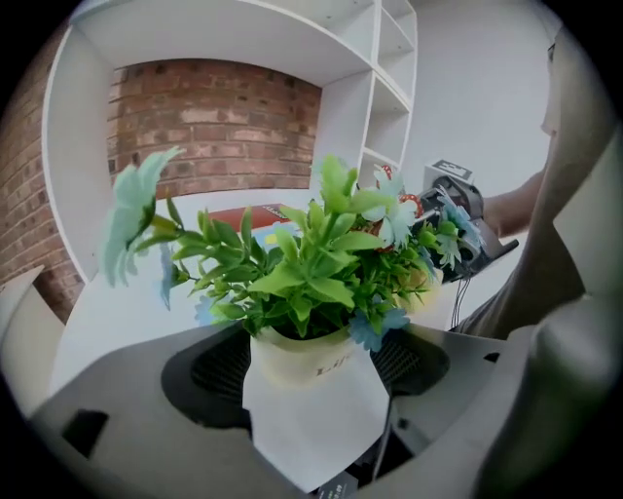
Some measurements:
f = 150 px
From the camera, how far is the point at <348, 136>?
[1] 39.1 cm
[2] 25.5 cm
[1]
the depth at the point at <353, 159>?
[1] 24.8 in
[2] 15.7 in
[2]
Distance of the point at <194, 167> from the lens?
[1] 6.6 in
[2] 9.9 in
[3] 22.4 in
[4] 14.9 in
[4]
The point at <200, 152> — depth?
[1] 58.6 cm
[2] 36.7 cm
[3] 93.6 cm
[2]
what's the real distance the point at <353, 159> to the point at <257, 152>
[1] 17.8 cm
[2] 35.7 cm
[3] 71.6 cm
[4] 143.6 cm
[2]
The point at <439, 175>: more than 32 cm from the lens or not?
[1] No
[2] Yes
[1]
